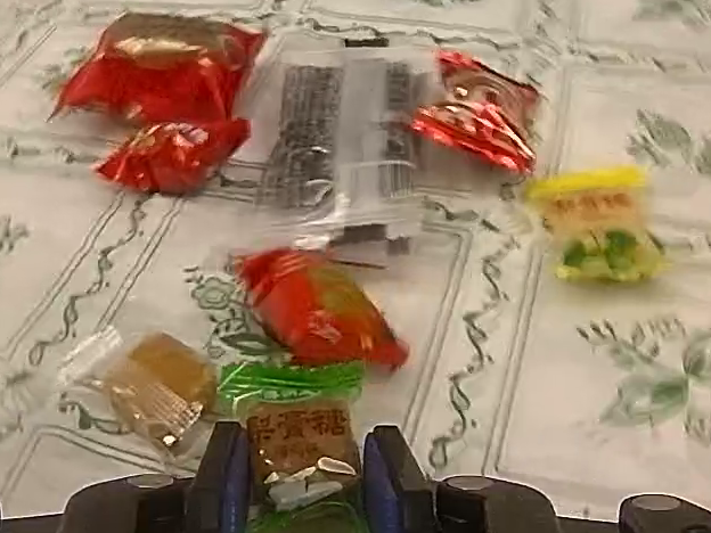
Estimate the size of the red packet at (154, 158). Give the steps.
Real size ≈ 3.9 cm
Edge pixels: (102, 161), (231, 155)
Apparent size = √((231 - 102)² + (161 - 155)²) = 129 px
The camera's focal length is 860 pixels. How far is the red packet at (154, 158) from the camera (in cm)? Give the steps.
Depth = focal length × real size / apparent size = 860 × 3.9 / 129 = 26.0 cm
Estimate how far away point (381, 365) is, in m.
0.193
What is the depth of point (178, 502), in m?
0.097
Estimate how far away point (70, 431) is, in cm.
19.2
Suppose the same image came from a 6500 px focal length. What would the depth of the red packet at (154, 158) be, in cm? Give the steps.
Depth = focal length × real size / apparent size = 6500 × 3.9 / 129 = 196.5 cm
